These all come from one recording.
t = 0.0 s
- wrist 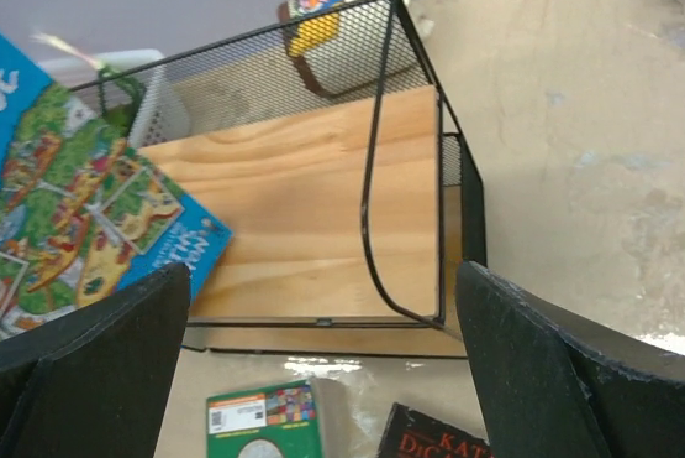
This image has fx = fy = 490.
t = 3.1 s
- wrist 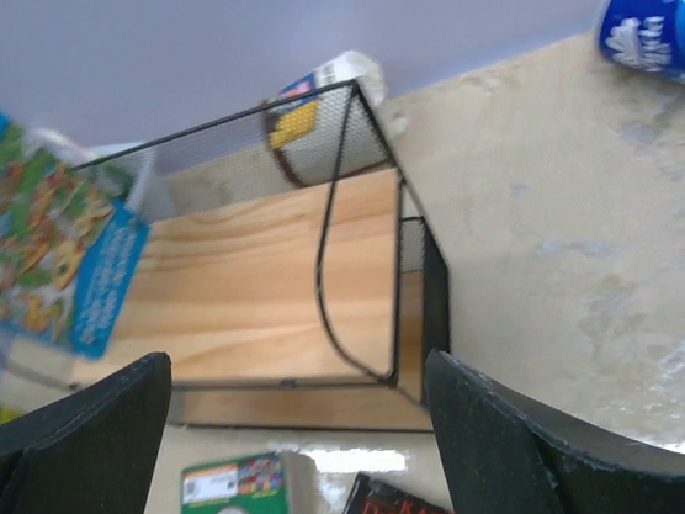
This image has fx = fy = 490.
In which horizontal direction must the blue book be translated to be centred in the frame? right
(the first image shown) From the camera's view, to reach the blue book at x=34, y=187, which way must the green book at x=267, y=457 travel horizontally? left
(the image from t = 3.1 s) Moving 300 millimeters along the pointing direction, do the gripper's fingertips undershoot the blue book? No
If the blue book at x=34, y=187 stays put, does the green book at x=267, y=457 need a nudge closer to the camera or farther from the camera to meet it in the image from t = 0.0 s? closer
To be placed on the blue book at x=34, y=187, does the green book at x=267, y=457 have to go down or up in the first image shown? up
